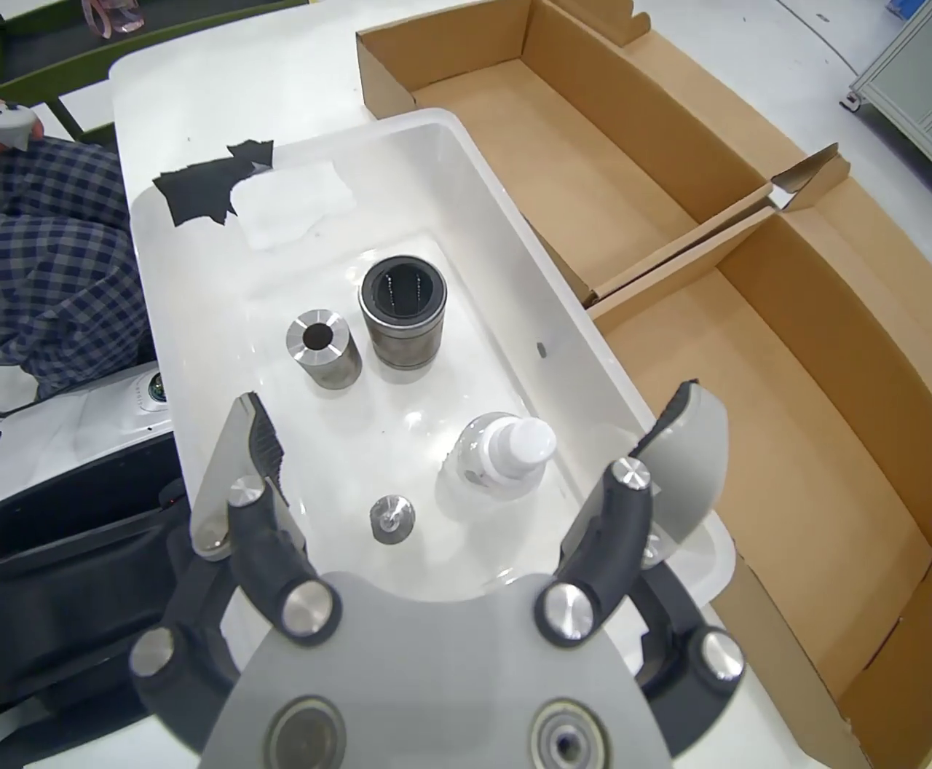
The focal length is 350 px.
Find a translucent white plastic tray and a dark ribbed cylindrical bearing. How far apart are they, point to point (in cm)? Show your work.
Translucent white plastic tray: at (344, 201), depth: about 24.3 cm
Dark ribbed cylindrical bearing: at (403, 292), depth: about 23.0 cm
Offset across the image: about 7.9 cm
Depth offset = 24.3 - 23.0 = 1.3 cm
Total distance = sqrt(offset across the image^2 + depth offset^2) = sqrt(7.9^2 + 1.3^2) = 8.0 cm
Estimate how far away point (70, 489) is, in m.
0.44
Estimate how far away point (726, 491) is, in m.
0.24
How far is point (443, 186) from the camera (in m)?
0.26
